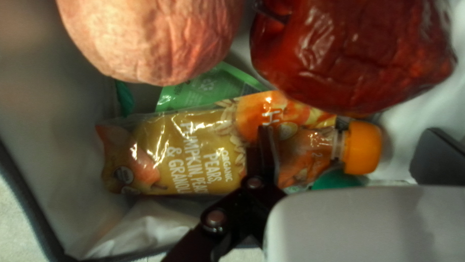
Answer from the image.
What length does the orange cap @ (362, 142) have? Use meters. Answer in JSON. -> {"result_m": 0.032}
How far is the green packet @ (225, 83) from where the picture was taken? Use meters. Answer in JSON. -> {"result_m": 0.151}
